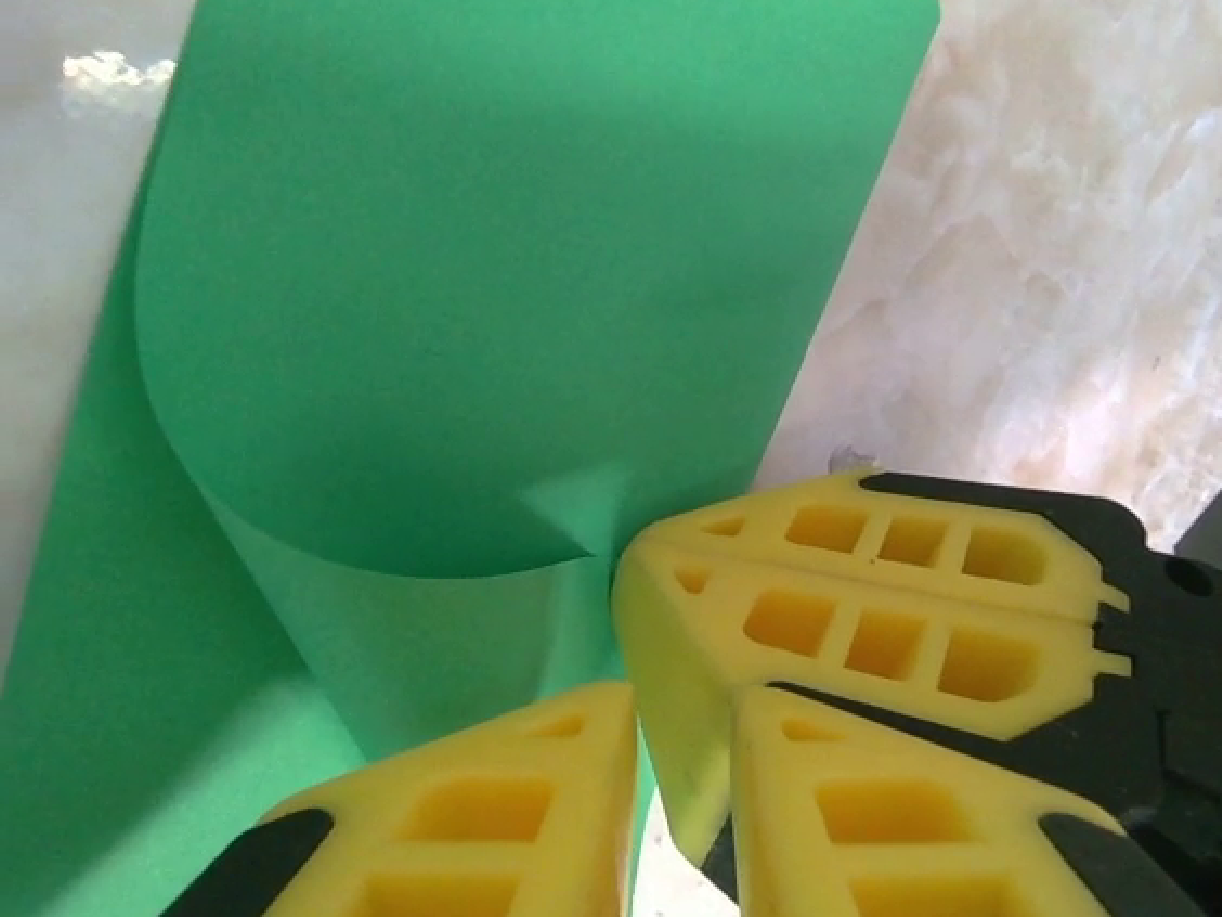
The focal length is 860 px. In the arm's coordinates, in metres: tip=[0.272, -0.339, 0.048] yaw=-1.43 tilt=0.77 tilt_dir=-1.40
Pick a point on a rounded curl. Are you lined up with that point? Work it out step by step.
Rounded curl: at (499, 254)
Spot straight below the gripper: (524, 597)
Offset right in the image ≈ 0.002 m
Offset up in the image ≈ 0.046 m
Image right, in the arm's axes = (cos(yaw), sin(yaw)) = (cos(-1.43), sin(-1.43)) = (0.140, -0.990)
Image up, in the arm's axes = (-sin(yaw), cos(yaw)) = (0.990, 0.140)
Move = offset right × image right + offset up × image up = 0.002 × (0.140, -0.990) + 0.046 × (0.990, 0.140) = (0.046, 0.004) m
New position = tip + move = (0.272, -0.339) + (0.046, 0.004) = (0.318, -0.335) m
Length of the move = √(0.046² + 0.004²) = 0.046 m
Lined up (within 0.02 m)? 0.046 ≥ 0.02, so no
